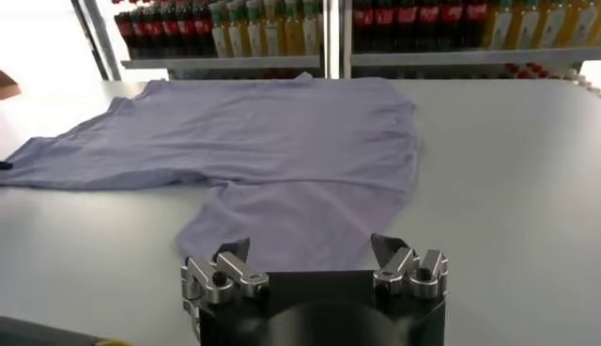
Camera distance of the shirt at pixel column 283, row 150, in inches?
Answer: About 16.4 inches
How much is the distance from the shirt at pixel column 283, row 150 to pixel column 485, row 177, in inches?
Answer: About 9.6 inches
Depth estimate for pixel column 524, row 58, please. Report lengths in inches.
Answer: About 38.8 inches
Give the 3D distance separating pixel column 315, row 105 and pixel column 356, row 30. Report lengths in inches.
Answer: About 26.8 inches
